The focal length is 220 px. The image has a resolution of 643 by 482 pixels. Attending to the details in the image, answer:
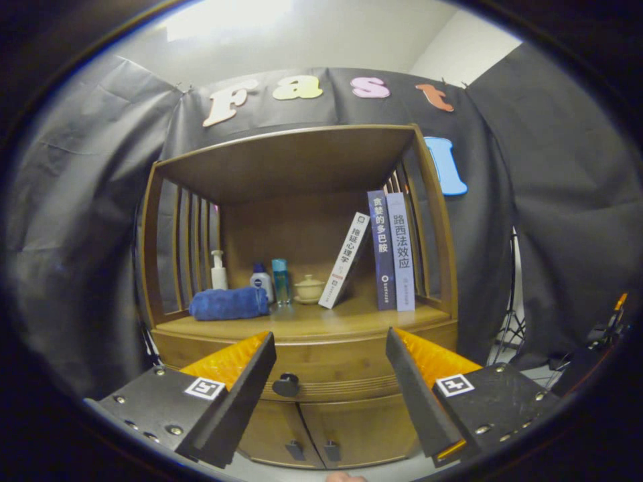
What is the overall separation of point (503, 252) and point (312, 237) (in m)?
0.874

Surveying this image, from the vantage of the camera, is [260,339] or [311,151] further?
[311,151]

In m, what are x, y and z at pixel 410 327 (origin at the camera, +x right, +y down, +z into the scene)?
(0.141, 0.156, 0.303)

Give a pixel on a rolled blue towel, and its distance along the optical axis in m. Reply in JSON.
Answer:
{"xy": [229, 303], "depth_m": 0.430}

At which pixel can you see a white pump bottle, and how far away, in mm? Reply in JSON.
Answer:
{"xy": [218, 271], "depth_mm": 609}

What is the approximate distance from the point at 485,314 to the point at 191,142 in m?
1.733

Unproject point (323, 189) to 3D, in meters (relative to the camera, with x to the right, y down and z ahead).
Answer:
(0.006, -0.193, 0.702)

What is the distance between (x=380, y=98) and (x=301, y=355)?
1229 millimetres

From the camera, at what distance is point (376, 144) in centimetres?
43.9

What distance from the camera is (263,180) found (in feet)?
1.915

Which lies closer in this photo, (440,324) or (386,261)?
(440,324)

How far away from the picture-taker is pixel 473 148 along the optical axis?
31.73 inches

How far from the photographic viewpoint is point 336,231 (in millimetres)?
720

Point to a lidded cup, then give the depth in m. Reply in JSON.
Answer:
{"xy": [309, 289], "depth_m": 0.579}

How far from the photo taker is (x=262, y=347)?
0.374 feet

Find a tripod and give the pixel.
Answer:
[512, 328]

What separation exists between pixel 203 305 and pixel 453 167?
3.532ft

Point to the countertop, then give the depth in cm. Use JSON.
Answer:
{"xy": [301, 321], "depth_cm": 39.9}

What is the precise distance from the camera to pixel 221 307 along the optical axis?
0.419 metres

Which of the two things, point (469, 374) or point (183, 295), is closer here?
point (469, 374)

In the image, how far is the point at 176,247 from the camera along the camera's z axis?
46.0cm

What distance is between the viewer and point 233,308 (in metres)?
0.430
